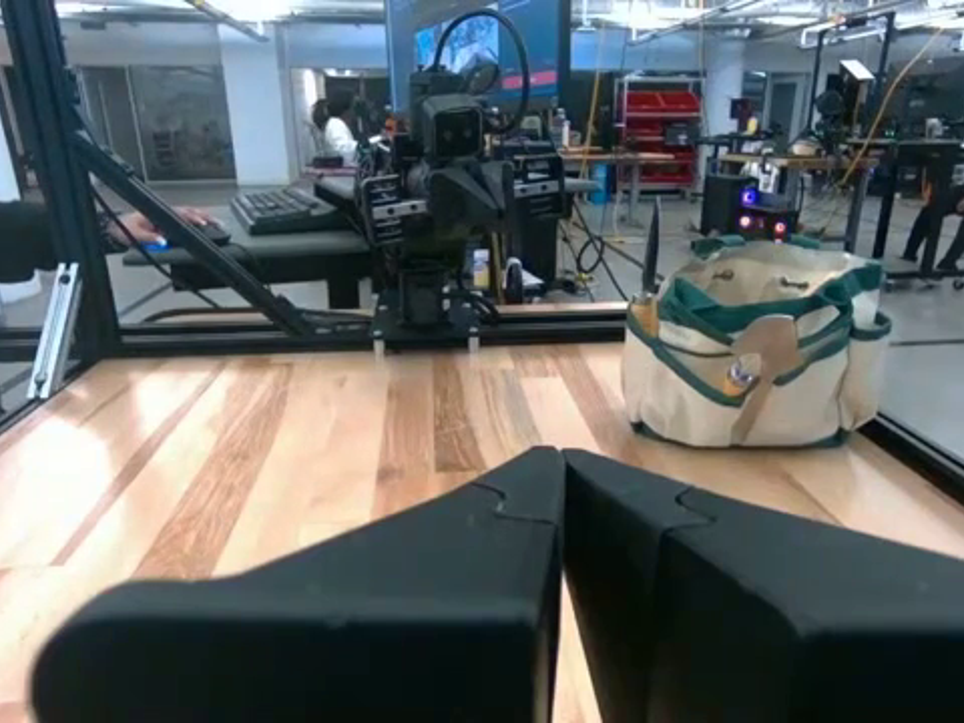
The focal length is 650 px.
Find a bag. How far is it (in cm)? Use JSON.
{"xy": [760, 334], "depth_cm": 44.9}
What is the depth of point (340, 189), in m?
1.11
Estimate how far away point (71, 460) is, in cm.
49.5
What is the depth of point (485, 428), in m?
0.56
